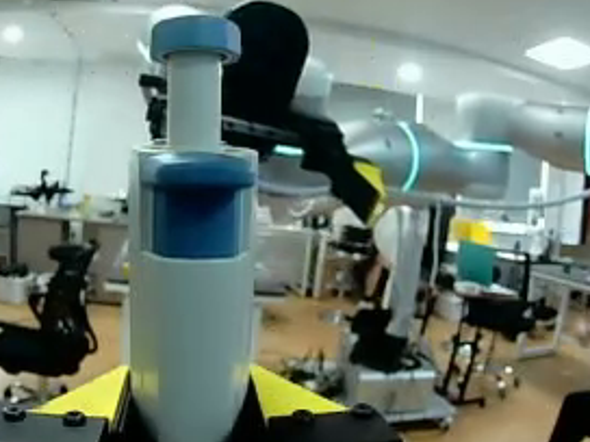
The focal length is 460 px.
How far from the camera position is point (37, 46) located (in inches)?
163.75

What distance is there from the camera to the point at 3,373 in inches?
80.65

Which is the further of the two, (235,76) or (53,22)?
(53,22)

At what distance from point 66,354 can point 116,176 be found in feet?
11.730

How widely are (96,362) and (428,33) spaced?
377.1 cm

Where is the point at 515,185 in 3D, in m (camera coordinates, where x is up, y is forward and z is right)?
(0.459, 6.093, 3.207)

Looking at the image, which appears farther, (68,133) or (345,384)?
(68,133)

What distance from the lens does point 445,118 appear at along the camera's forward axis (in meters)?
5.964

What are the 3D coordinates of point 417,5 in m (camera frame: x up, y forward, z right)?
(1.638, 3.253, 1.037)

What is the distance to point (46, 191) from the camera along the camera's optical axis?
156.67 inches

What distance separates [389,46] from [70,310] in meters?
3.503

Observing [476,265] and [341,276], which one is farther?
[341,276]

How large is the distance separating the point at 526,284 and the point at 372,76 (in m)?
3.209

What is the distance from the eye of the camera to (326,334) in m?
3.798

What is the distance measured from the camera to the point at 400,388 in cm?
218.0

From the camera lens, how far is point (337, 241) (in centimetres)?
467.7

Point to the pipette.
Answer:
(189, 308)

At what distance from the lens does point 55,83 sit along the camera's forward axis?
4648mm
